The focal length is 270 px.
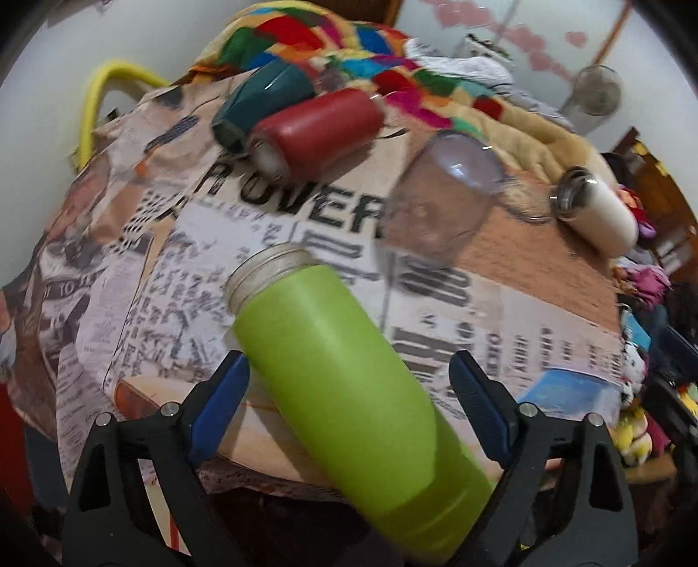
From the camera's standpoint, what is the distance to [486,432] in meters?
0.069

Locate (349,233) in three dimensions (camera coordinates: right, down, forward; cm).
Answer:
(0.0, -3.4, 19.4)

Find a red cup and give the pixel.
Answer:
[322,127]

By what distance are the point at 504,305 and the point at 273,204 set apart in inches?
7.95

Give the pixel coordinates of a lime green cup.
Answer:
(344, 383)

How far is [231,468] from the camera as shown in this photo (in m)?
0.122

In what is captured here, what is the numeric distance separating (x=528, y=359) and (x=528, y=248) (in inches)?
4.50

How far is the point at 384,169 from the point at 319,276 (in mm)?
156

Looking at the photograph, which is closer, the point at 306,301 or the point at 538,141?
the point at 306,301

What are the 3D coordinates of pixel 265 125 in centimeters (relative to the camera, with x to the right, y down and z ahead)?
(-5.7, -10.6, 15.4)

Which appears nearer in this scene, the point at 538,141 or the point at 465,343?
the point at 465,343

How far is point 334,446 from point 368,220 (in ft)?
0.520

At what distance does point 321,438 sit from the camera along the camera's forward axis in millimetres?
98

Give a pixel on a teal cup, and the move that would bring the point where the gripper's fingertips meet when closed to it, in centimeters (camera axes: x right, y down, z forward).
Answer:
(261, 100), offset (-6.9, -17.8, 3.9)

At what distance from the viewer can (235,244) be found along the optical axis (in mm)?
175

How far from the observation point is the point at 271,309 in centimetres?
10.7

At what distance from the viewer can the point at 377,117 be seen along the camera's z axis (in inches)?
7.86

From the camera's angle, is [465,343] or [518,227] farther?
[518,227]

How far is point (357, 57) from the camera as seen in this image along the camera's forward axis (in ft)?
1.841

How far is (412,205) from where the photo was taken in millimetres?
158

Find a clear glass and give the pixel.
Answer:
(441, 200)
